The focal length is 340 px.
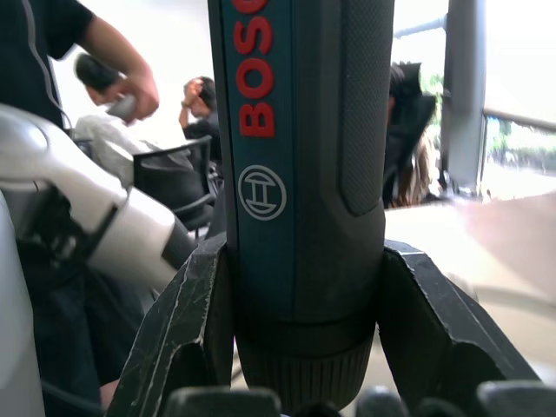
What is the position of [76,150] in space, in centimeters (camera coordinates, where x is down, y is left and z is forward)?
(-4.1, 14.4, 24.1)

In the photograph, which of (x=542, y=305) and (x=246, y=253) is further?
(x=542, y=305)

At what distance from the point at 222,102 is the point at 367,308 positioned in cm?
5.6

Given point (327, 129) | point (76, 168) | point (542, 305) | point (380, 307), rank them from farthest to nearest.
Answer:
point (542, 305) → point (76, 168) → point (380, 307) → point (327, 129)

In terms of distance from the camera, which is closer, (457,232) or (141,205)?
(141,205)

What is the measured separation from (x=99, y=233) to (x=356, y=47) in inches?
9.12

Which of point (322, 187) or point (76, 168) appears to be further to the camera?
point (76, 168)

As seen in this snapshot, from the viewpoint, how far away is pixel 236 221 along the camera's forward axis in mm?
73

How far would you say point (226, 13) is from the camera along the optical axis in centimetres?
6.0

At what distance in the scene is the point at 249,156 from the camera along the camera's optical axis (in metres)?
0.066

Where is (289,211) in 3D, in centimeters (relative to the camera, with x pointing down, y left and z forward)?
(0.1, -0.2, 6.6)

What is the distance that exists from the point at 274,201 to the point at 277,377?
0.154 feet

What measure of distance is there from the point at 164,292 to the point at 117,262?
0.205 meters

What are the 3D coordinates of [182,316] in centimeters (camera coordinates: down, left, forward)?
(2.0, 1.7, 6.2)

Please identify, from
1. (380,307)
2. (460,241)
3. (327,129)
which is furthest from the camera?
(460,241)

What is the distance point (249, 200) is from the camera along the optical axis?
2.70 inches

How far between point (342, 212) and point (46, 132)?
240mm

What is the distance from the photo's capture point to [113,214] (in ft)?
0.791

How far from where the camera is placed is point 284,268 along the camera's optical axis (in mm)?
70

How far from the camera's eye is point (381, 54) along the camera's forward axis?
62mm

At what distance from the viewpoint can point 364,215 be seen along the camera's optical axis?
0.226 ft

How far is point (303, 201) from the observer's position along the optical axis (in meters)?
0.064

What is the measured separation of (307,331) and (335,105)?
49 mm
